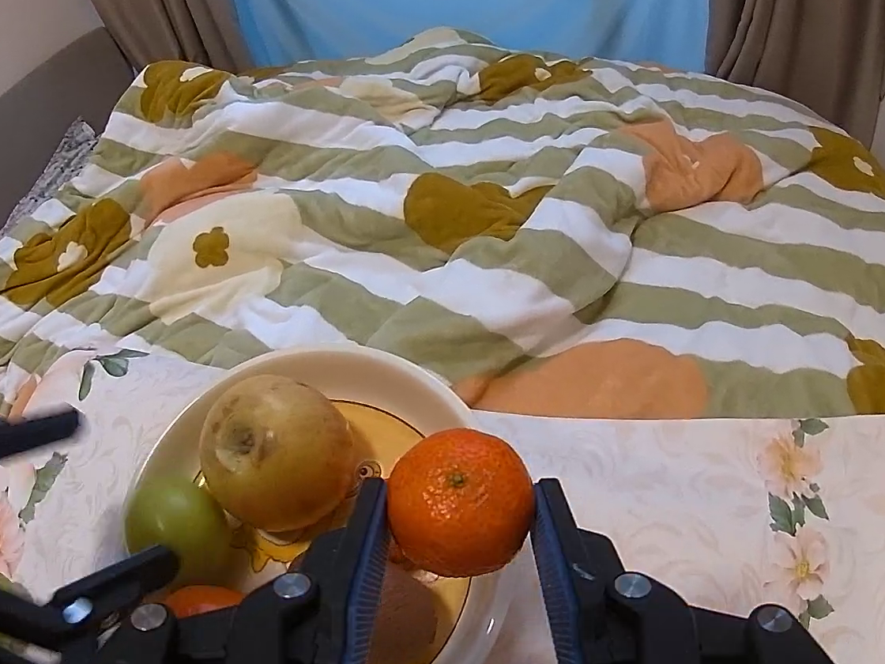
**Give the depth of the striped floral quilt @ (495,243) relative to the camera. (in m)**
around 0.498 m

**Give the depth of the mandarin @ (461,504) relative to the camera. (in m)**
around 0.100 m

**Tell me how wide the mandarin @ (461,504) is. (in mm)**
around 33 mm

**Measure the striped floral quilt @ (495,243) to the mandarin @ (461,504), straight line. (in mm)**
around 432 mm

